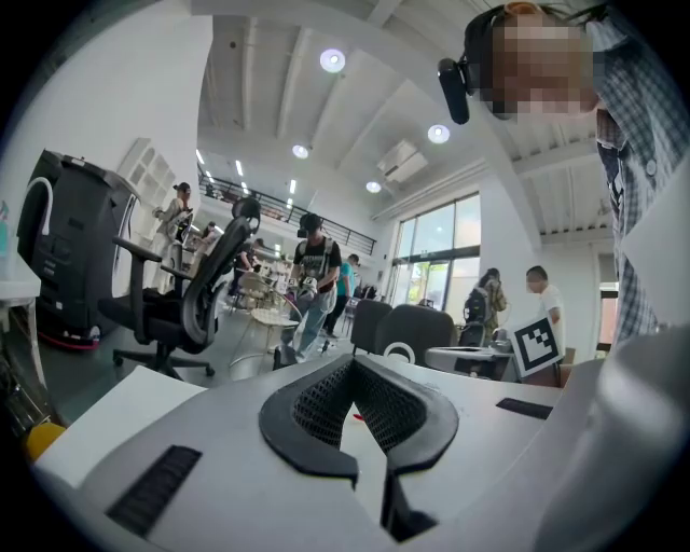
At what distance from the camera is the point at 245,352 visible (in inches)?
52.25

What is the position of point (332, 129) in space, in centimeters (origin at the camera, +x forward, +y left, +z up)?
(430.3, 53.5, 479.4)

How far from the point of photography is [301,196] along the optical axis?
606.9 centimetres

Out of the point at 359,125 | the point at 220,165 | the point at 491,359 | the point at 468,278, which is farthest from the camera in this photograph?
the point at 220,165

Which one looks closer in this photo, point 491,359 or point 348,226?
point 491,359

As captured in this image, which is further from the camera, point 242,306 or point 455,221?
point 455,221

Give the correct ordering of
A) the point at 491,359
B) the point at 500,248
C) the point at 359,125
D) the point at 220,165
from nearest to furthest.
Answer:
the point at 491,359 → the point at 500,248 → the point at 359,125 → the point at 220,165

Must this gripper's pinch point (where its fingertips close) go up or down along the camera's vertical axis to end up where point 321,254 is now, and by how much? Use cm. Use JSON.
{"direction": "up", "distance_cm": 24.0}

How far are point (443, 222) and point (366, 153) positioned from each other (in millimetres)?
3544

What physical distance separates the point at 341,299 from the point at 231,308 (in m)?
1.994

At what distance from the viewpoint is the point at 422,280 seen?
15.820 ft

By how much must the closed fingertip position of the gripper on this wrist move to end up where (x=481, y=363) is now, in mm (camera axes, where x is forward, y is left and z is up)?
(53, -164, -62)

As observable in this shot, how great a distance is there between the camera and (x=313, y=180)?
228.22 inches

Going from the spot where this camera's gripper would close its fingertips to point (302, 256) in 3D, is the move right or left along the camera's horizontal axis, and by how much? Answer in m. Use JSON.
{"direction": "left", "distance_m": 0.447}

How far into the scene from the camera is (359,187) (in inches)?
254.75

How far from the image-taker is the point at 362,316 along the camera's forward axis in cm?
127.1

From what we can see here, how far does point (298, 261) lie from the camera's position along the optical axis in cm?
153.7

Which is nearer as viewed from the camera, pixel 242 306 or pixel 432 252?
pixel 242 306

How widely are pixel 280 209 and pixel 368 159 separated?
3678 mm

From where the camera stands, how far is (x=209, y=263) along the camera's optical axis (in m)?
0.559

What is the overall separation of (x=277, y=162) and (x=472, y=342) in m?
7.476

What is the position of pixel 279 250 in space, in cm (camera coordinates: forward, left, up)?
(562.5, 250.2, 90.9)

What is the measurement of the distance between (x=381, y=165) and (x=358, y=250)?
10.588 feet

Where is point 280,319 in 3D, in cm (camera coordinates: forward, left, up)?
(120.3, 53.2, -34.5)

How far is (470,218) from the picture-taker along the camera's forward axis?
3.681 meters

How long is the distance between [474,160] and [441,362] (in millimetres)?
5530

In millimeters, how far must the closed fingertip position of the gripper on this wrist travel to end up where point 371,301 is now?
1167
